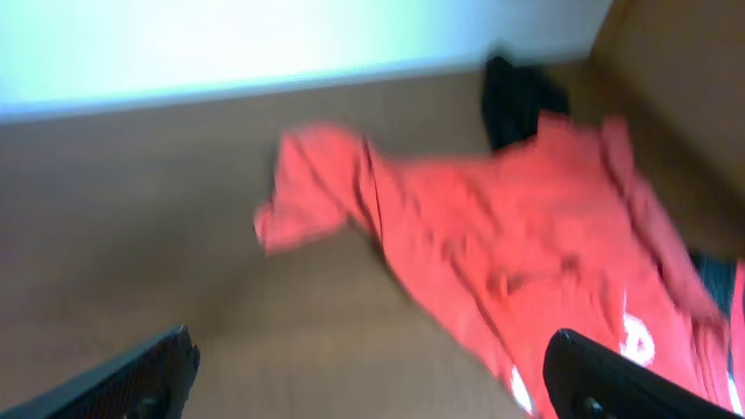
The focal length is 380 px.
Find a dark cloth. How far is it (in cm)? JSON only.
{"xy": [520, 92], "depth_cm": 61.3}
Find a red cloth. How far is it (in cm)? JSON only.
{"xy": [531, 243], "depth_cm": 44.7}
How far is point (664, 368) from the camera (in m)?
0.352
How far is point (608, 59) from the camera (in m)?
0.718
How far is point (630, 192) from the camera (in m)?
0.483
